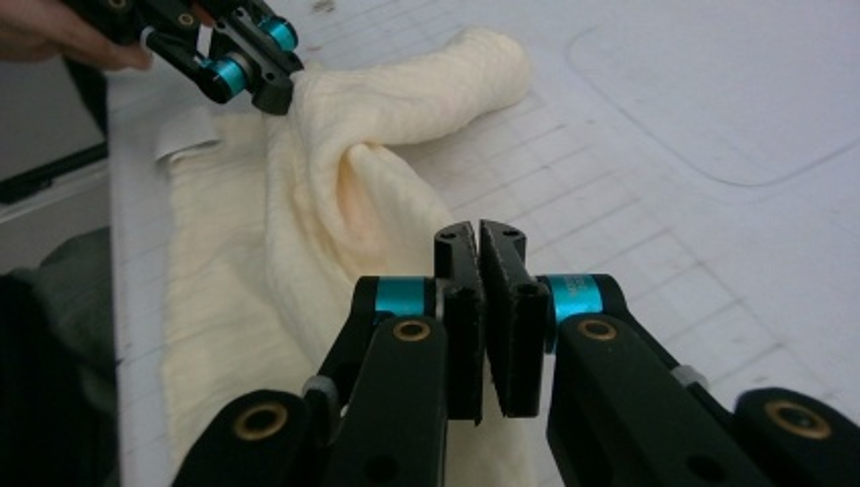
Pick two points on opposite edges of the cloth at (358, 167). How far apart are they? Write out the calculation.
True span ≈ 22.2 cm
Opposite edges: (166, 336), (508, 36)
Span in the image = sqrt((508 - 166)^2 + (336 - 36)^2) = 455 px
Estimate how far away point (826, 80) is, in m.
0.226
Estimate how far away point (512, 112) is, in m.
0.244
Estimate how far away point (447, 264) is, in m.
0.101
